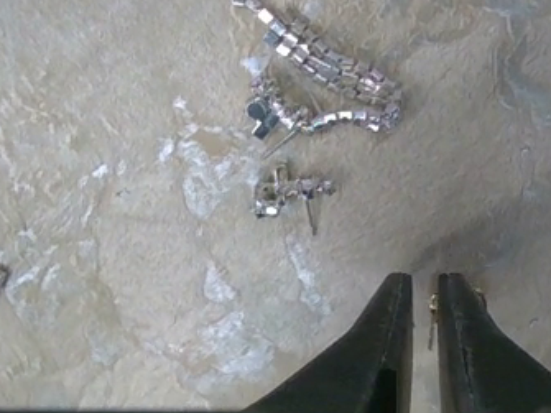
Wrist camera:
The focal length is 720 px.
[request] Estimate the distance from the camera to pixel (x=479, y=58).
[reply] 13.2 cm
[request] Estimate the distance from the camera to pixel (x=535, y=74).
[reply] 13.2 cm
[request] Estimate the distance from the camera to pixel (x=272, y=155).
[reply] 14.8 cm
[request] Estimate the distance from the camera to pixel (x=415, y=60).
[reply] 13.5 cm
[request] Estimate the distance from the camera to pixel (x=454, y=15).
[reply] 13.0 cm
[request] Estimate the distance from the camera to pixel (x=27, y=400).
[reply] 18.3 cm
